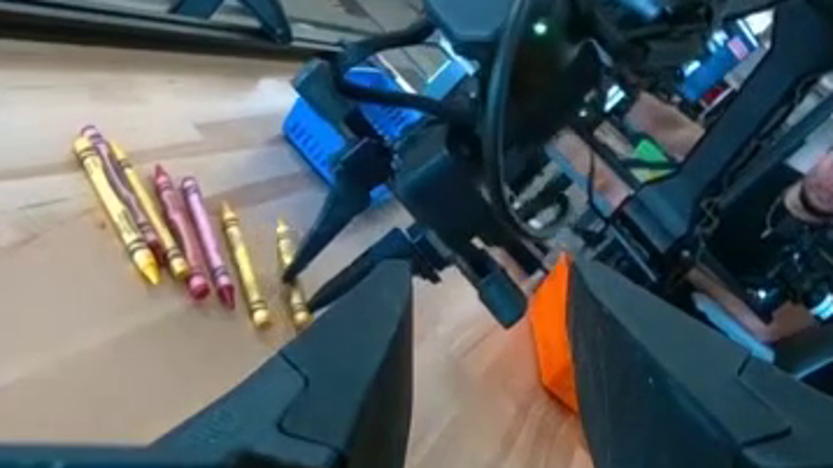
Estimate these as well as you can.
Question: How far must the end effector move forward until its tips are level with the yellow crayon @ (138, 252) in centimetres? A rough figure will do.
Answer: 22

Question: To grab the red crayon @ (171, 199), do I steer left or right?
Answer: left

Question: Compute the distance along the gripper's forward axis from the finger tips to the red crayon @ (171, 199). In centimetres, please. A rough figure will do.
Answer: 28

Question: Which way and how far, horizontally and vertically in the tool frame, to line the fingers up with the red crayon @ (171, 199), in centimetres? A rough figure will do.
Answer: left by 15 and down by 10

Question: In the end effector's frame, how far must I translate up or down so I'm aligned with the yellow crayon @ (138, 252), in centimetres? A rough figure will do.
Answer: down by 10

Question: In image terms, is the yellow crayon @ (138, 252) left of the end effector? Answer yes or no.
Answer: Yes

